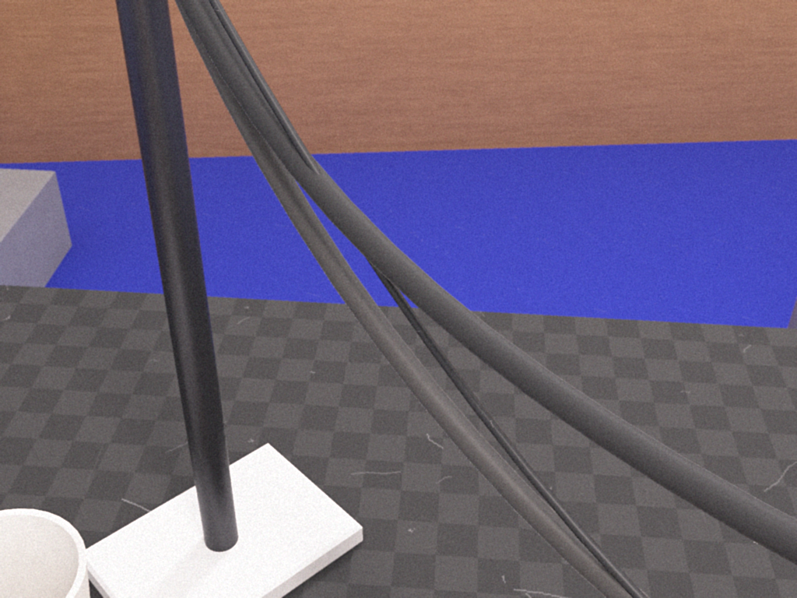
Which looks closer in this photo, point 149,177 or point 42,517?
point 149,177

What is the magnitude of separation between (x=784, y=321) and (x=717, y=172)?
747 millimetres

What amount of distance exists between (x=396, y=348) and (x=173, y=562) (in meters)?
0.263

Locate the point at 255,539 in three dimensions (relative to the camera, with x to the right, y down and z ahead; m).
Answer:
(-0.078, 0.132, 0.520)

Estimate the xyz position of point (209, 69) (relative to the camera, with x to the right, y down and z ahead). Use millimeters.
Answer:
(-64, -78, 322)

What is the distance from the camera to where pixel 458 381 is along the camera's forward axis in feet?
0.953

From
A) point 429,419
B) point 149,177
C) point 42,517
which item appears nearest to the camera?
point 149,177

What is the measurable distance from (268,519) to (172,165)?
9.25 inches

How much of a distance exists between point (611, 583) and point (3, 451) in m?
0.446

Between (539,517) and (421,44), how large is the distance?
2.605m

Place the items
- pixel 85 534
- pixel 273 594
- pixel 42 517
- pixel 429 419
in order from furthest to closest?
pixel 429 419 > pixel 85 534 > pixel 273 594 > pixel 42 517

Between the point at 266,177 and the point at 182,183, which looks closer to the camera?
the point at 266,177

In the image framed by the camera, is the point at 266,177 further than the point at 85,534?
No

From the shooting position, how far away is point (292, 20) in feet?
8.814

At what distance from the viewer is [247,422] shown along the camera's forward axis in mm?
617

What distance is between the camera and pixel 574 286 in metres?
2.371

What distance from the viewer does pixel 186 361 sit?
0.435m

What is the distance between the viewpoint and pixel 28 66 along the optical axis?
269.7 cm

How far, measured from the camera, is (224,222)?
2603 mm

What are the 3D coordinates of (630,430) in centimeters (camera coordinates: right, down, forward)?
(6.0, 3.4, 24.3)

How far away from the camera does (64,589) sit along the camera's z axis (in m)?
0.448

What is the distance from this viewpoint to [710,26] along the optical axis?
2.805 meters

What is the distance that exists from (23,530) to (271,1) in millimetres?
2411
